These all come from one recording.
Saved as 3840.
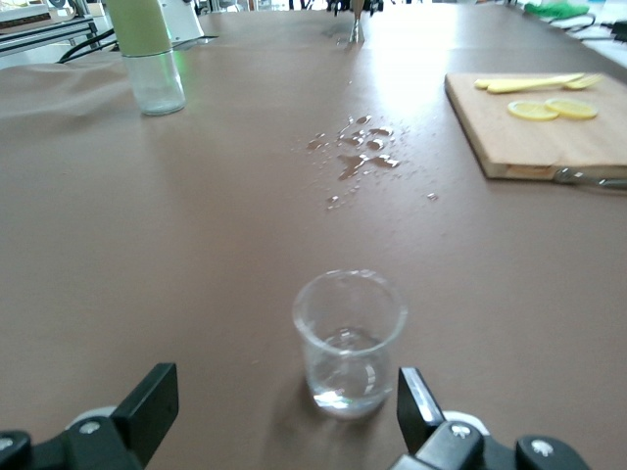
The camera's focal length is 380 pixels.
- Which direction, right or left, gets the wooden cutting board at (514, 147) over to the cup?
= left
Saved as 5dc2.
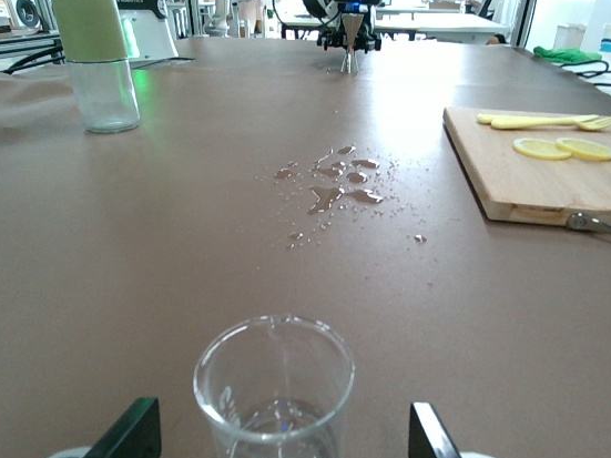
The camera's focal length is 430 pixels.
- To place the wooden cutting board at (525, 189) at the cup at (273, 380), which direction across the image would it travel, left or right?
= left
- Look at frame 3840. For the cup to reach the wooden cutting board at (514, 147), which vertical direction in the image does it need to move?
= up
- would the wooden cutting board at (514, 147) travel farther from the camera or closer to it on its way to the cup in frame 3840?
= closer
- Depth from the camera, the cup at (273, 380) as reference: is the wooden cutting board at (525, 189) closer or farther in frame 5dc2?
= farther
